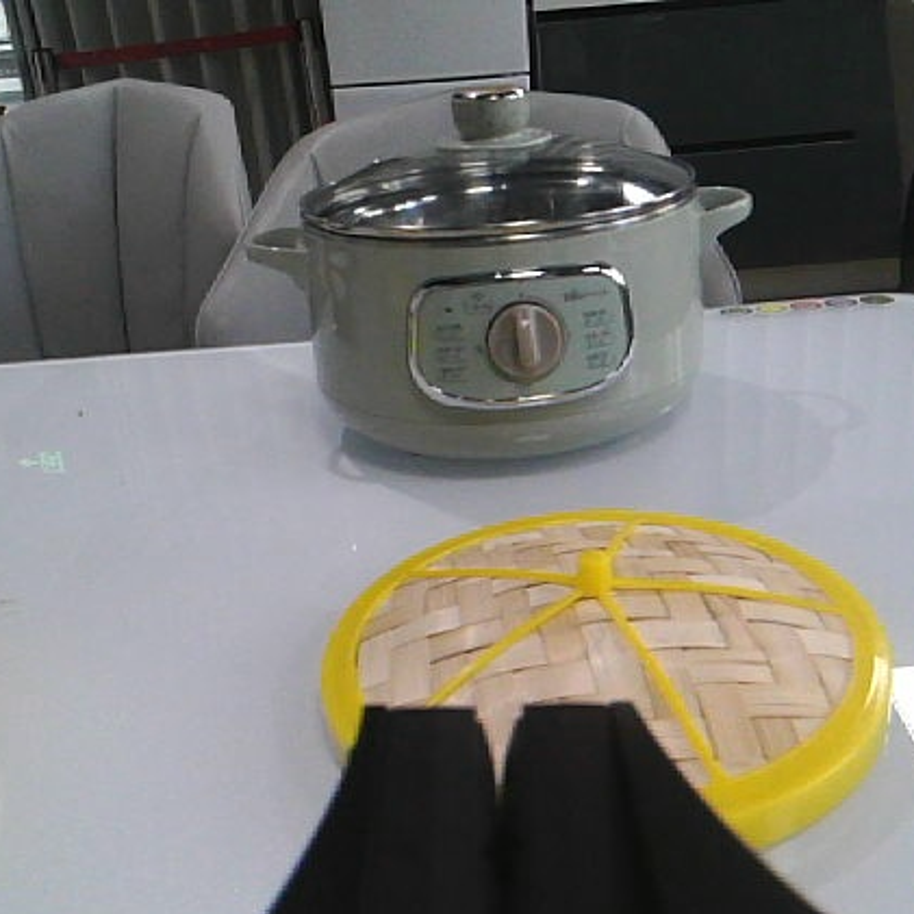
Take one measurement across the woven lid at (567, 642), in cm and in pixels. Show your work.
Physical size ≈ 21.8 cm
Opposite edges: (366, 594), (887, 719)
Size in the image = sqrt((887 - 366)^2 + (719 - 594)^2) = 536 px
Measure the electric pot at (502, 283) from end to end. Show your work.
Physical size ≈ 26.6 cm
Opposite edges: (302, 199), (691, 374)
Size in the image = sqrt((691 - 302)^2 + (374 - 199)^2) = 427 px
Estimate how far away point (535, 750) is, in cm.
10.7
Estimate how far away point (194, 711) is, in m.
0.44
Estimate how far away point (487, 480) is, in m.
0.62
